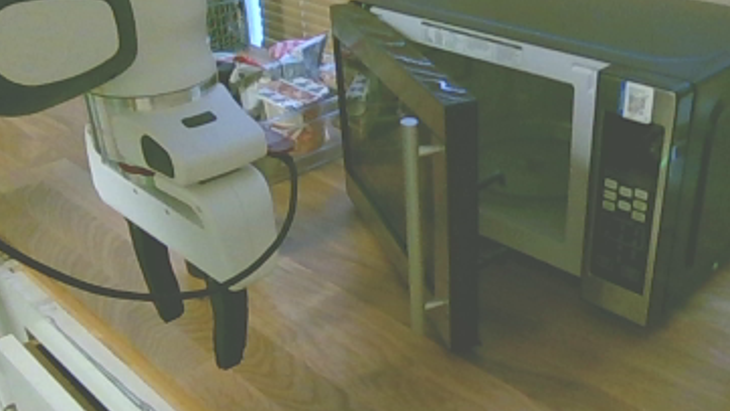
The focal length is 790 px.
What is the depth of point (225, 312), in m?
0.570
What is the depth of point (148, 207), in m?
0.565
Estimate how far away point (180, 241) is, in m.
0.547
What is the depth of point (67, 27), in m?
0.421
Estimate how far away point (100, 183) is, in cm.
61.2
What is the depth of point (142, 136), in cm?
49.0
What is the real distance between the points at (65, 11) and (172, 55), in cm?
8.0
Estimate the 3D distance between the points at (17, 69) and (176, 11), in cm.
10.3
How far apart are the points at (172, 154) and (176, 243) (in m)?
0.096
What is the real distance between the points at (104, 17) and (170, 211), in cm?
14.9
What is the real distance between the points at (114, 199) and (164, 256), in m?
0.058
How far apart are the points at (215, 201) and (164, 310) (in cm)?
19.8
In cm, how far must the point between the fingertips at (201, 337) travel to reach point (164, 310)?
4.2
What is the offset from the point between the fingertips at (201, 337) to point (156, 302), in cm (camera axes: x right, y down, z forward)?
-3.9, -2.7, 0.8
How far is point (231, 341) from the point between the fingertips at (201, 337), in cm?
5.7
